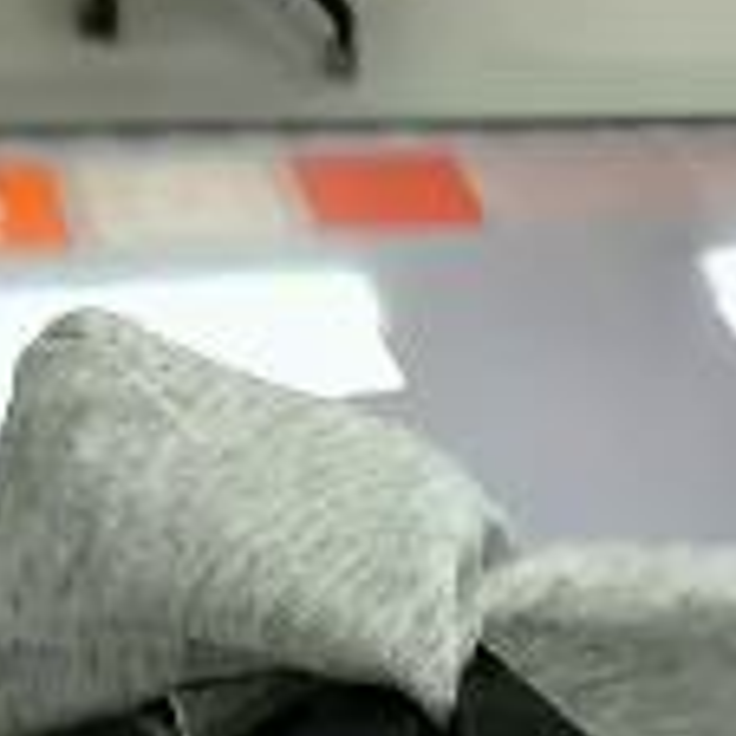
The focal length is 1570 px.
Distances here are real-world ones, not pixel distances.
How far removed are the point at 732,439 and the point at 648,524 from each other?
10.7 cm

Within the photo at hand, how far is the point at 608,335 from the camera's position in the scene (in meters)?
1.033

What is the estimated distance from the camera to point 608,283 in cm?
107.2

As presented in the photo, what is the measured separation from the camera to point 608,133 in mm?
1204

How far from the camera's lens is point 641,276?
1.086 metres

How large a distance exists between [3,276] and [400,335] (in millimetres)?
244

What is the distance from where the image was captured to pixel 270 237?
1030 mm

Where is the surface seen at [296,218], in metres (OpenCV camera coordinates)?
(-0.047, -0.099, 1.050)

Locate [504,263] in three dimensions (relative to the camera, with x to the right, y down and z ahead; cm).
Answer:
(9.3, -7.1, 106.4)

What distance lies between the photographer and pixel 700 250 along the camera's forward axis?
1.122 m

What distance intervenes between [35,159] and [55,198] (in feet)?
0.131

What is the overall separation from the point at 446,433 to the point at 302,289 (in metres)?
0.140

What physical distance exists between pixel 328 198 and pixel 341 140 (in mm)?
70

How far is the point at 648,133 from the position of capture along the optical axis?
1.217 m

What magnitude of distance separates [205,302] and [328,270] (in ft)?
0.301

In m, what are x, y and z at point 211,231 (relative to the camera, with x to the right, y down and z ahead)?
(-0.100, -0.088, 1.021)

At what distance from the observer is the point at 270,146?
43.29 inches

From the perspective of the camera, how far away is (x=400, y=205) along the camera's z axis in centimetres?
108.5
